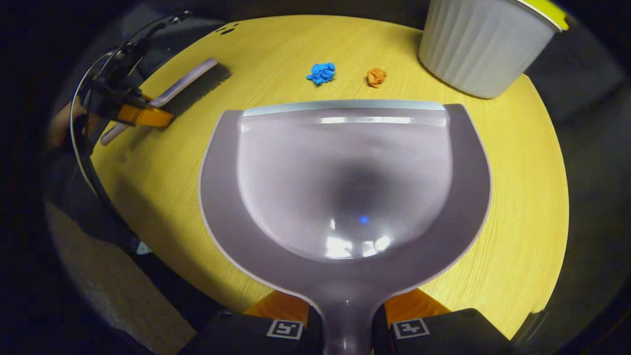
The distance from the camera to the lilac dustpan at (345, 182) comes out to 16.0cm.
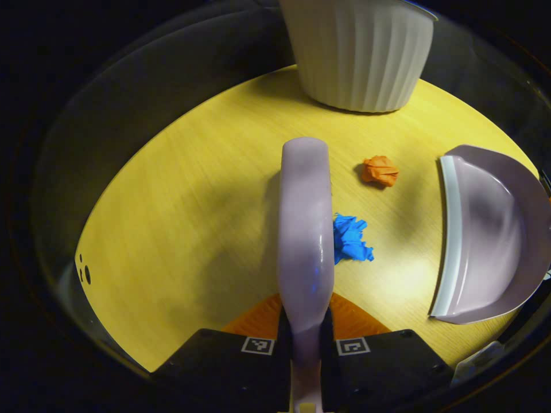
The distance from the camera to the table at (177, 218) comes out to 21.2cm.
